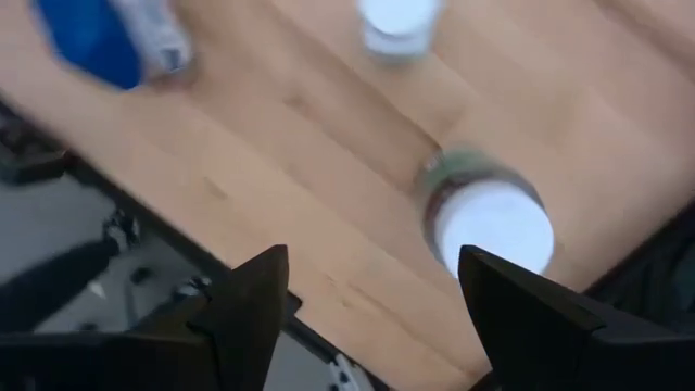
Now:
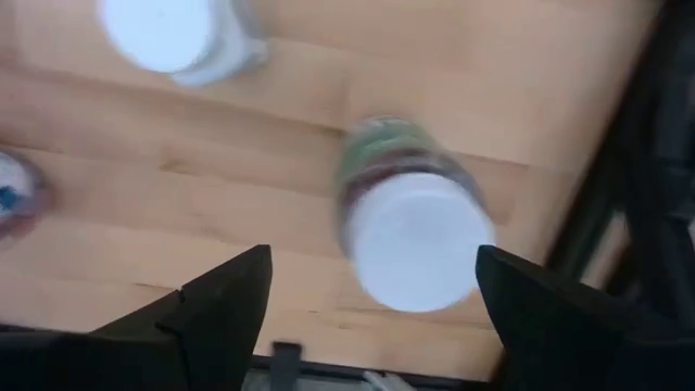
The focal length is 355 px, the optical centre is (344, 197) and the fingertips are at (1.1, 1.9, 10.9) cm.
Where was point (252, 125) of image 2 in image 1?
[374, 105]
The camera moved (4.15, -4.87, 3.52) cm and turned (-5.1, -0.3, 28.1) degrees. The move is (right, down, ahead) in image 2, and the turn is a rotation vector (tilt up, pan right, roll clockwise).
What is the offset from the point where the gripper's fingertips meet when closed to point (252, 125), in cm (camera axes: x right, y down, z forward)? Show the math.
Same point in image 1: (374, 105)
Lens distortion: small
Corrected for the turn = (374, 105) rotated by (5.1, 0.3, -28.1) degrees = (321, 68)
Shift in x = 321 − 252 = 69 px
Pixels from centre = 321 − 344 = -23 px
Depth = (focal length × move right − pixels from centre × move ahead) / shift = (355 × 4.15 − (-23) × 3.52) / 69 = (1473.25 − (-80.96)) / 69 = 1554.21 / 69 = 22.5 cm
Right of the camera = (x − centre x) × depth / focal length = (252 − 344) × 22.5 / 355 = -5.8 cm
Down from the camera = (y − centre y) × depth / focal length = (125 − 197) × 22.5 / 355 = -4.6 cm
From the fingertips = (right, down, depth) − fingertips = (-5.8, -4.6, 22.5) − (1.1, 1.9, 10.9) = (-6.9, -6.5, 11.6) cm
Between the fingers? no
